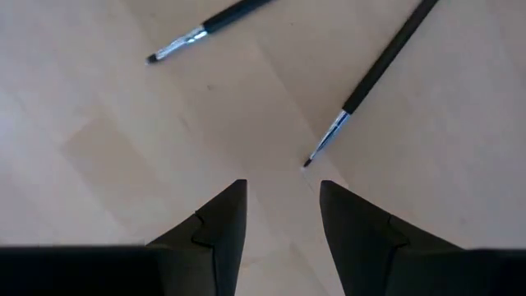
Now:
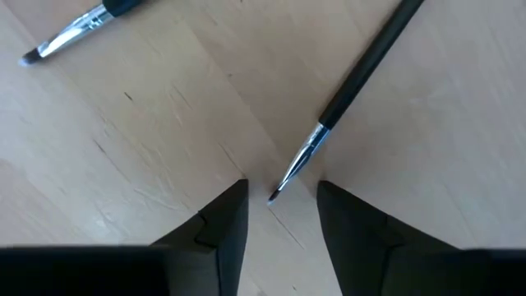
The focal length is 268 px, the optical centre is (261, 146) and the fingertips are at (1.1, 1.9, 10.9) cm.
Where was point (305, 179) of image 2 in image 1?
[330, 152]
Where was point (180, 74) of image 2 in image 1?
[244, 74]
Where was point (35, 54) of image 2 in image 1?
[154, 57]
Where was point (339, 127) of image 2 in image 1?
[358, 113]
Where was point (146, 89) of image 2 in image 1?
[220, 83]
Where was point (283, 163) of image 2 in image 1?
[315, 139]
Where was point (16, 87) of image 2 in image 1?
[138, 79]
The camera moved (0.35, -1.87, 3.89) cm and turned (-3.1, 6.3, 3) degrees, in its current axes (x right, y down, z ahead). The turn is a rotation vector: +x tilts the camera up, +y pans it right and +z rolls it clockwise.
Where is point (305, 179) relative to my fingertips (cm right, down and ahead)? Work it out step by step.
Same point in image 1: (330, 152)
Lens distortion: small
Without the rotation = (330, 152) rotated by (3.1, -6.3, -3) degrees = (299, 135)
Shift in y = 135 - 179 = -44 px
Pixels from centre = 135 - 146 = -11 px
Depth = (focal length * move down - pixels from centre * move ahead) / shift = (268 * (-1.87) - (-11) * 3.89) / (-44) = (-501.16 - (-42.79)) / (-44) = -458.37 / (-44) = 10.4 cm
Right of the camera = (x - centre x) * depth / focal length = (305 - 261) * 10.4 / 268 = 1.7 cm
Down from the camera = (y - centre y) * depth / focal length = (179 - 146) * 10.4 / 268 = 1.3 cm
From the fingertips = (right, down, depth) - fingertips = (1.7, 1.3, 10.4) - (1.1, 1.9, 10.9) = (0.6, -0.6, -0.5) cm
Between the fingers? yes
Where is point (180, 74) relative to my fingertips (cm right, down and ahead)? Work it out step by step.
Same point in image 1: (244, 74)
Lens distortion: small
Without the rotation = (244, 74) rotated by (3.1, -6.3, -3) degrees = (209, 59)
Shift in x = 209 - 180 = 29 px
Pixels from centre = 209 - 261 = -52 px
Depth = (focal length * move right - pixels from centre * move ahead) / shift = (268 * 0.35 - (-52) * 3.89) / 29 = (93.8 - (-202.28)) / 29 = 296.08 / 29 = 10.2 cm
Right of the camera = (x - centre x) * depth / focal length = (180 - 261) * 10.2 / 268 = -3.1 cm
Down from the camera = (y - centre y) * depth / focal length = (74 - 146) * 10.2 / 268 = -2.7 cm
From the fingertips = (right, down, depth) - fingertips = (-3.1, -2.7, 10.2) - (1.1, 1.9, 10.9) = (-4.2, -4.6, -0.7) cm
Between the fingers? no
